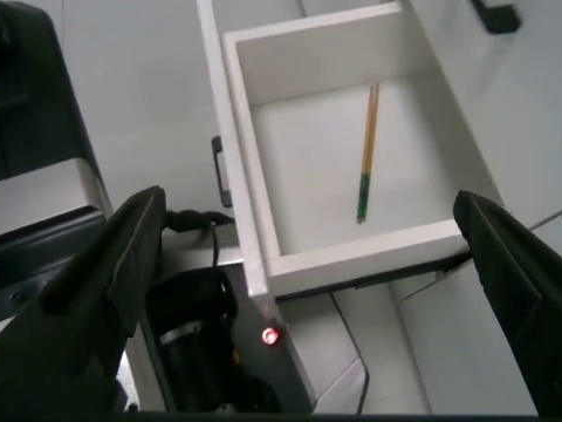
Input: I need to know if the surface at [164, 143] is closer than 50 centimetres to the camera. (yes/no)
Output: no
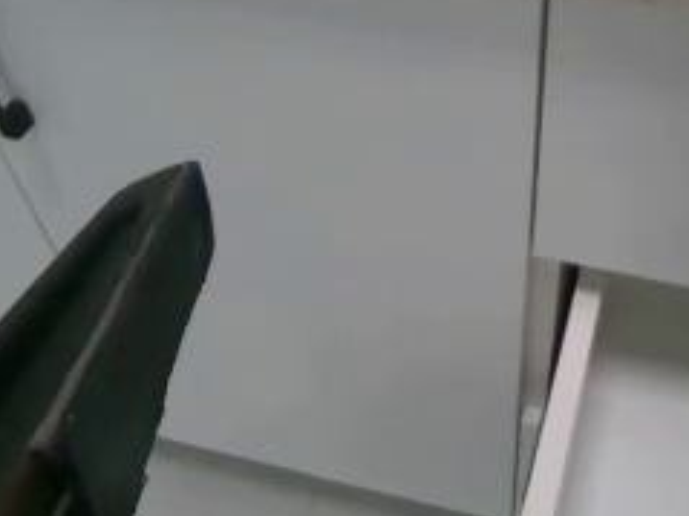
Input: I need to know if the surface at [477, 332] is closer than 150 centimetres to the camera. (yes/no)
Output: yes
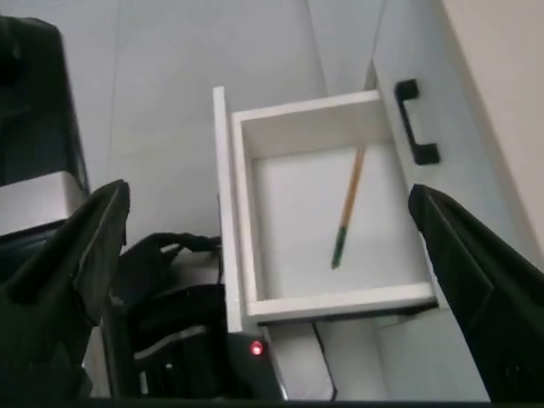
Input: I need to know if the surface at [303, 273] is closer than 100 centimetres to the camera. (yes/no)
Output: yes
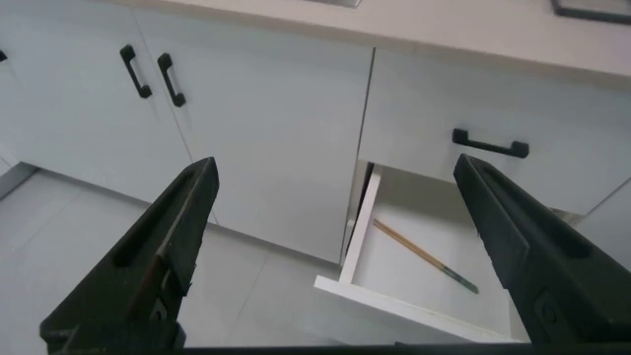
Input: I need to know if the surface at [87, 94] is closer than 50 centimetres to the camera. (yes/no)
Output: no
